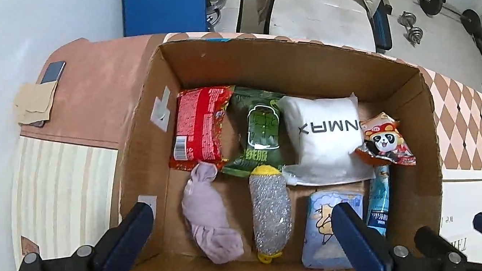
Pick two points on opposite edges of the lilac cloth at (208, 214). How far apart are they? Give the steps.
True span ~ 4.8 cm
Edge pixels: (187, 222), (226, 208)
Apparent span = sqrt((226 - 187)**2 + (222 - 208)**2) = 41 px
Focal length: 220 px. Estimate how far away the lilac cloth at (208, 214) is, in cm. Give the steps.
Depth = focal length * true span / apparent span = 220 * 4.8 / 41 = 25.8 cm
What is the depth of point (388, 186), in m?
0.241
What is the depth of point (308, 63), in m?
0.241
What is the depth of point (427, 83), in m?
0.316
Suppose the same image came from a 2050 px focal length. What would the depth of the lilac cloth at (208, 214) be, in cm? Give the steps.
Depth = focal length * true span / apparent span = 2050 * 4.8 / 41 = 240.0 cm
